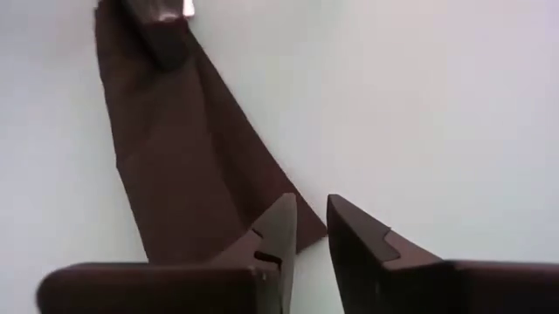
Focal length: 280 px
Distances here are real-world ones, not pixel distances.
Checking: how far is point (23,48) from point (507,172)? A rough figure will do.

It's about 16 inches.

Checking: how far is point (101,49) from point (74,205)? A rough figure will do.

It's about 5 inches.

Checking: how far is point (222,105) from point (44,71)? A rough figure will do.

It's about 6 inches.

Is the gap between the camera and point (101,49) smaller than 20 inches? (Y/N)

Y.

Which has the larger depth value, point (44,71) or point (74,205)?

Point (44,71) is more distant.

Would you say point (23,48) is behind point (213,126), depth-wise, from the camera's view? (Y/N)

Y.

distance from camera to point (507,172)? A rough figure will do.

Its depth is about 8 inches.

